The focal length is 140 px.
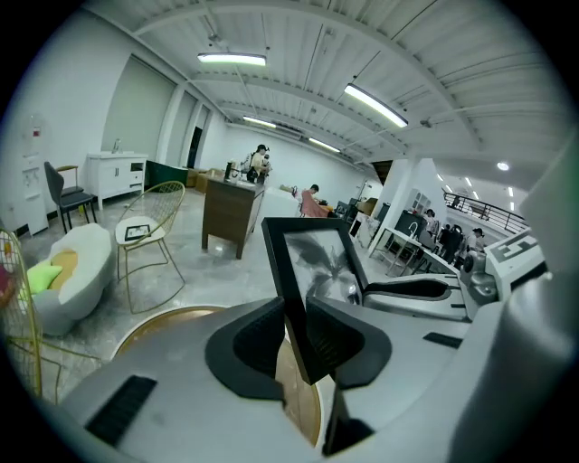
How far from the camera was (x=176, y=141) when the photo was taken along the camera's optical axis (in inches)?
99.35

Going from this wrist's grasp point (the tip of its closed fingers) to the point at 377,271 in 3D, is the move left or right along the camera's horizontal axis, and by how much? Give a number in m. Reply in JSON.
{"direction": "right", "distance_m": 1.547}

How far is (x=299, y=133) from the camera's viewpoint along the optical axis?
4221 millimetres

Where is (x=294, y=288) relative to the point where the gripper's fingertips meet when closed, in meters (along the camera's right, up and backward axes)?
(-0.006, 0.006, -0.001)

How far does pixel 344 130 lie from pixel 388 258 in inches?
142.36

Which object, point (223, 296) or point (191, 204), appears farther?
point (191, 204)

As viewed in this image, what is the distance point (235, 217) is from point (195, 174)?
3105mm

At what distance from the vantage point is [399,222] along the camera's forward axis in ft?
8.82

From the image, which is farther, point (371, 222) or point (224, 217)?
point (371, 222)

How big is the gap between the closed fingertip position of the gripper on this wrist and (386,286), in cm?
11.1

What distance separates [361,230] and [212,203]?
10.247 ft

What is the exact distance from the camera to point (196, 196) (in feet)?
8.81

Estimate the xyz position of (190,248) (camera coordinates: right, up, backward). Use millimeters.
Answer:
(-1072, -164, -1243)

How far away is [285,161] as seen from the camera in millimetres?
4920

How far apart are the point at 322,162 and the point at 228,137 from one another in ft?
12.67

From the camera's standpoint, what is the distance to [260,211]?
283.2 centimetres

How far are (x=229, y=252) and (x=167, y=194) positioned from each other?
7.551 feet

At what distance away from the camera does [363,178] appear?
5.23 m

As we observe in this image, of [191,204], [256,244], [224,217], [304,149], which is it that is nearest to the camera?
[224,217]

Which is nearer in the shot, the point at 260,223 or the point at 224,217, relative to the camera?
the point at 224,217

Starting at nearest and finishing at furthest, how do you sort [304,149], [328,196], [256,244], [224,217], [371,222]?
[224,217]
[256,244]
[371,222]
[304,149]
[328,196]

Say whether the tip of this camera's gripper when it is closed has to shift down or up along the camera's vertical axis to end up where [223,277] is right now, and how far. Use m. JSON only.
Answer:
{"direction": "down", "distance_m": 0.337}

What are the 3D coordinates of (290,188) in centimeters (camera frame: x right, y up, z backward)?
(-5.5, 167.0, -501.4)

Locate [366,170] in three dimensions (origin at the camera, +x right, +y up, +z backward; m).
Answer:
(3.112, 2.609, -5.022)

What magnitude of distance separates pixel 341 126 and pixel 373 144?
3.598 feet

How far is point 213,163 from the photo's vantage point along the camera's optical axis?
452.0 centimetres

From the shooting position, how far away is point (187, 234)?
141.8 cm
